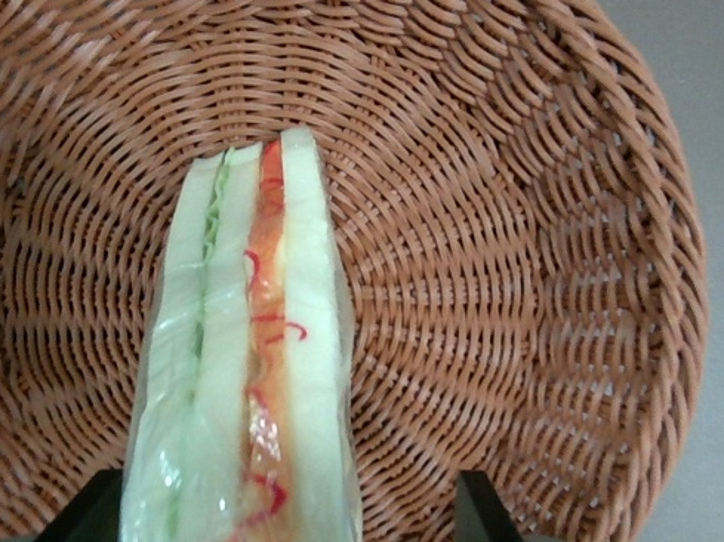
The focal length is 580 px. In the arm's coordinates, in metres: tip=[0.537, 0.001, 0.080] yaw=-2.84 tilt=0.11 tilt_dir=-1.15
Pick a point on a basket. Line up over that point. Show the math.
Basket: pixel (515, 211)
Spot straight below the gripper: (297, 480)
Gap right in the picture ≈ 0.081 m
Gap up in the picture ≈ 0.081 m
Picture right, in the arm's axes = (cos(yaw), sin(yaw)) = (cos(-2.84), sin(-2.84)) = (-0.955, -0.297)
Picture up, in the arm's axes = (-sin(yaw), cos(yaw)) = (0.297, -0.955)
Move = gap right × picture right + gap up × picture up = 0.081 × (-0.955, -0.297) + 0.081 × (0.297, -0.955) = (-0.053, -0.101) m
Goal = tip + move = (0.537, 0.001) + (-0.053, -0.101) = (0.484, -0.100) m
Distance to move = √((-0.053)² + (-0.101)²) = 0.114 m
Lined up before moving (within 0.02 m)? 0.114 ≥ 0.02, so no
